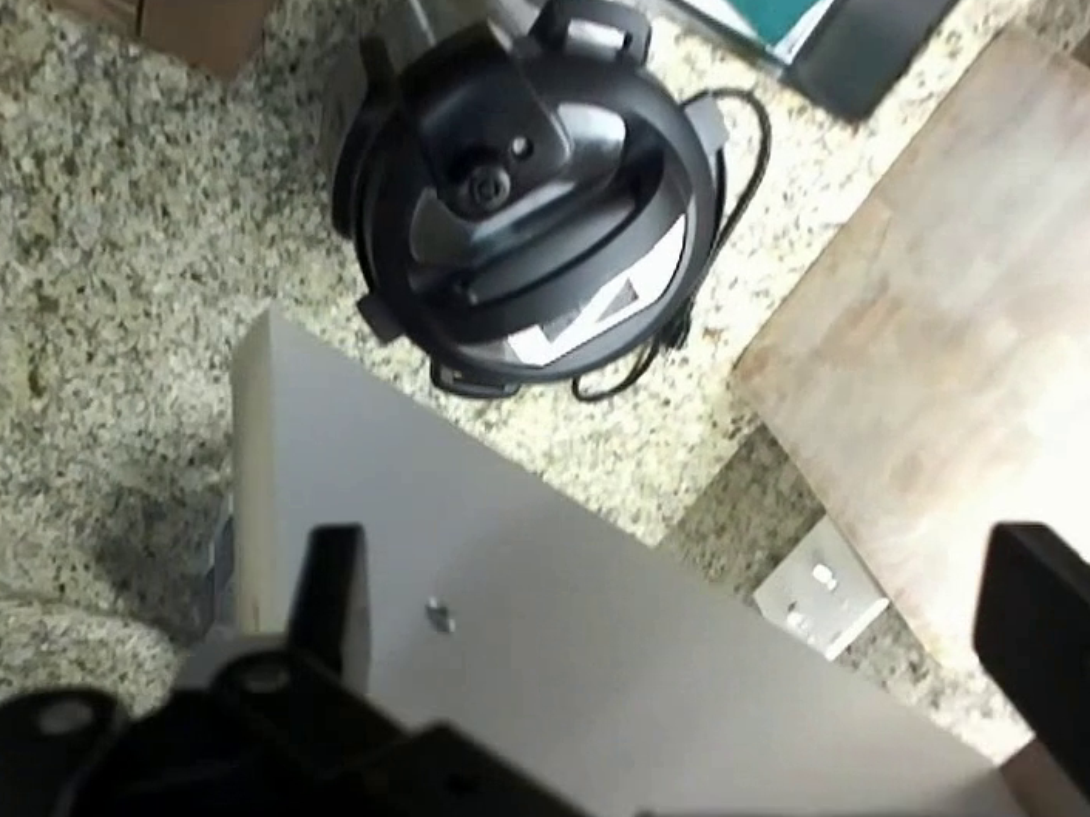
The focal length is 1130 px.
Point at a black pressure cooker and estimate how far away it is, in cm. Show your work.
Location: (538, 198)
Edge pixels: (431, 373), (617, 0)
Size in the image = √((617 − 431)² + (373 − 0)²) = 417 px
True size ≈ 25.5 cm
Depth = focal length × true size ÷ size in the image = 1130 × 25.5 ÷ 417 = 69.1 cm
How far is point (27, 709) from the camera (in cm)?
10.5
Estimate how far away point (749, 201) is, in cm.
100.2
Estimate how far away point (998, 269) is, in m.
0.89
